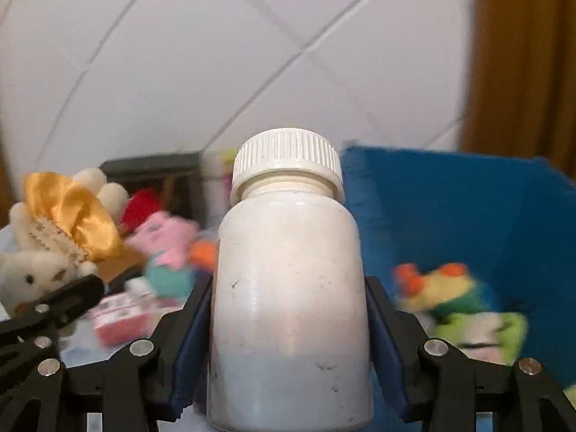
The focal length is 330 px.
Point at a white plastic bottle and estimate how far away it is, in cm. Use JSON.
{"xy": [287, 312], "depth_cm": 8.5}
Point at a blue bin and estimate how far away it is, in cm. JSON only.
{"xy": [564, 237], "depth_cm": 40.6}
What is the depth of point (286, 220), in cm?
10.1
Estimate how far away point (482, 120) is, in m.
0.717
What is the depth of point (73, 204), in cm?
16.1
